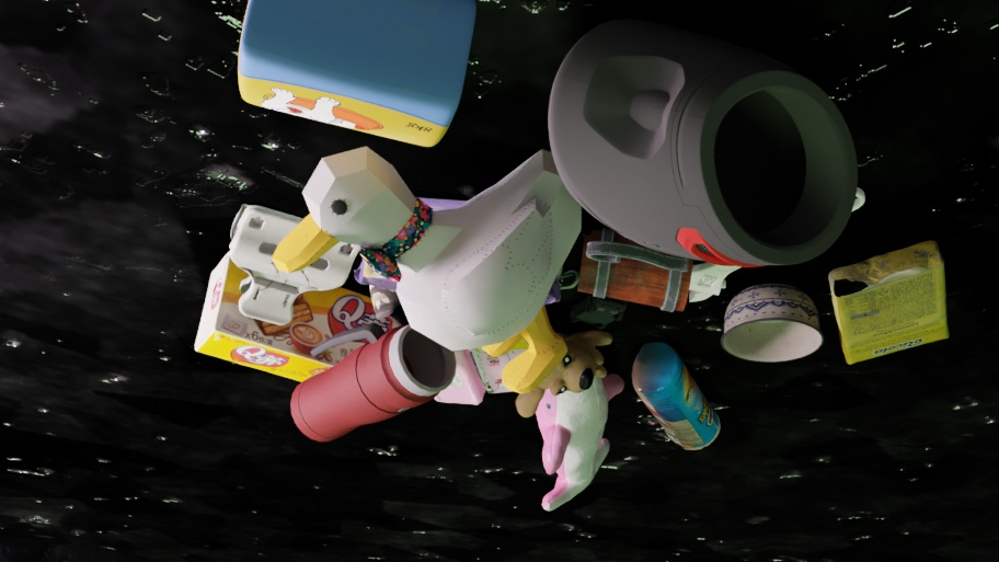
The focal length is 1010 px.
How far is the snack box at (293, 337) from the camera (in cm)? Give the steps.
Opposite edges: (206, 292), (373, 340)
Real size ≈ 20.3 cm
Apparent size = sqrt((373 - 206)^2 + (340 - 292)^2) = 174 px
Depth = focal length * real size / apparent size = 1010 * 20.3 / 174 = 117.8 cm
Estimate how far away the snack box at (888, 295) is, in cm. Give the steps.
Opposite edges: (834, 315), (945, 285)
Real size ≈ 12.7 cm
Apparent size = sqrt((945 - 834)^2 + (315 - 285)^2) = 115 px
Depth = focal length * real size / apparent size = 1010 * 12.7 / 115 = 111.5 cm
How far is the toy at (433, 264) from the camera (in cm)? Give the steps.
Opposite edges: (276, 249), (572, 249)
Real size ≈ 25.8 cm
Apparent size = 572 - 276 = 296 px
Depth = focal length * real size / apparent size = 1010 * 25.8 / 296 = 88.0 cm
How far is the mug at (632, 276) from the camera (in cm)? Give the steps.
Opposite edges: (583, 257), (689, 278)
Real size ≈ 11.1 cm
Apparent size = sqrt((689 - 583)^2 + (278 - 257)^2) = 108 px
Depth = focal length * real size / apparent size = 1010 * 11.1 / 108 = 103.8 cm
